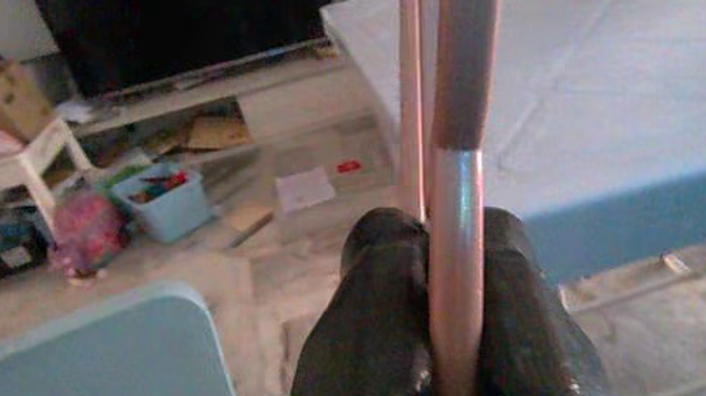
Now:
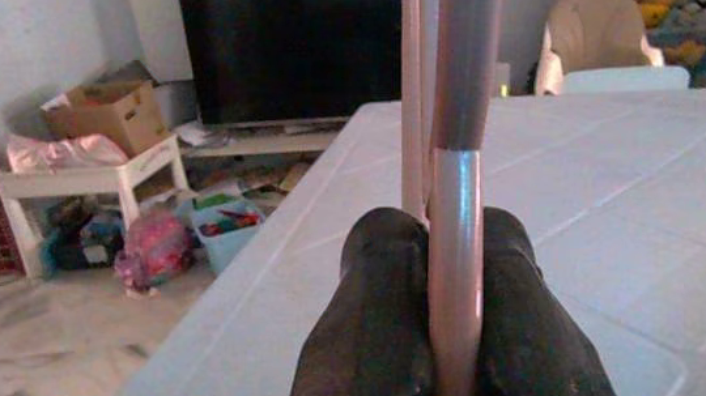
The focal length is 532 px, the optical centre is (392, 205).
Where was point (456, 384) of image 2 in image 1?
on the gripper
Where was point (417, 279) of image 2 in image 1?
on the gripper
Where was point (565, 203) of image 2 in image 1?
[581, 12]
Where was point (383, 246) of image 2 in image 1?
on the gripper
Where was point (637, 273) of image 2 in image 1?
[669, 28]
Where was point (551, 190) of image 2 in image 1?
[562, 9]
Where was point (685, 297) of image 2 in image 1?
out of view
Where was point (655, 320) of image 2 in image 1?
[703, 41]
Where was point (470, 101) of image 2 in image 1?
on the gripper
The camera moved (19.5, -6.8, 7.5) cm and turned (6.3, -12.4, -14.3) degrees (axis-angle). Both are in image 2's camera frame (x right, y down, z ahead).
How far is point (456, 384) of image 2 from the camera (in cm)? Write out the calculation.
Same point in image 1: it moves with the camera, so can't triangulate
Depth by eye ≈ 6.2 cm
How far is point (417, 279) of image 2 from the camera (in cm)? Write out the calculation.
Same point in image 1: it moves with the camera, so can't triangulate
Depth by eye ≈ 7.1 cm
